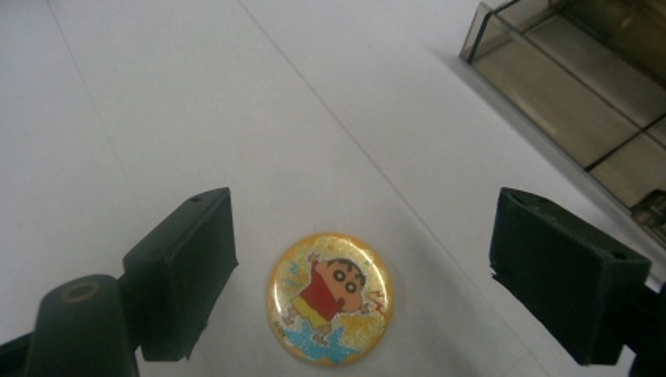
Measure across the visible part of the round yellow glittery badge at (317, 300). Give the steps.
True span ≈ 4.2 cm
Opposite edges: (267, 300), (391, 300)
Span in pixels = 391 − 267 = 124 px
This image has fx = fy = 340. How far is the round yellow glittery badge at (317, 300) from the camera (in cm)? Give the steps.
Depth = focal length × true span ÷ span in pixels = 340 × 4.2 ÷ 124 = 11.5 cm
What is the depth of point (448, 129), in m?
0.153
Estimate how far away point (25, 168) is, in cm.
14.7
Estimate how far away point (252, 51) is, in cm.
17.6
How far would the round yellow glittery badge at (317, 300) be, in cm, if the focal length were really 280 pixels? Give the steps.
Depth = focal length × true span ÷ span in pixels = 280 × 4.2 ÷ 124 = 9.5 cm
